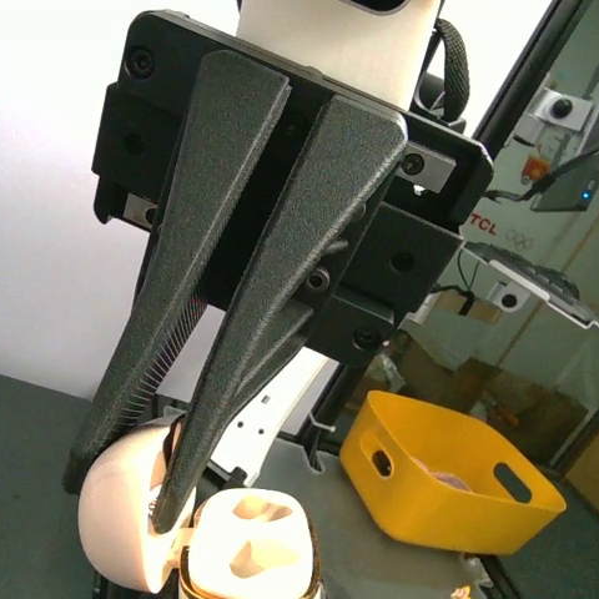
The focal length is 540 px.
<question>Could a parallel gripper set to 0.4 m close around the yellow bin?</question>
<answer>yes</answer>
